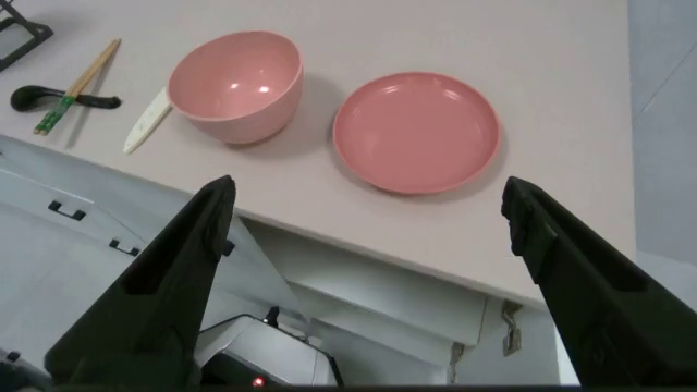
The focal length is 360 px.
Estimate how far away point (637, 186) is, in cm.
85.2
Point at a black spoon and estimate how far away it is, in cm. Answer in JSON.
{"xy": [26, 99], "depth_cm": 48.4}
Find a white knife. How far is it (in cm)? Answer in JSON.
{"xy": [146, 120], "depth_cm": 44.1}
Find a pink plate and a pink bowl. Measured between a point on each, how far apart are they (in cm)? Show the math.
Pink plate: at (415, 130), depth ≈ 38.8 cm
Pink bowl: at (233, 84), depth ≈ 42.8 cm
Difference in the image plane ≈ 22.1 cm
Depth difference = 42.8 − 38.8 = 4.0 cm
Straight-line distance = √(difference in the image plane² + depth difference²) = √(22.1² + 4.0²) = 22.5 cm
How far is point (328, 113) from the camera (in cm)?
41.5
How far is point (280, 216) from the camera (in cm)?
35.0
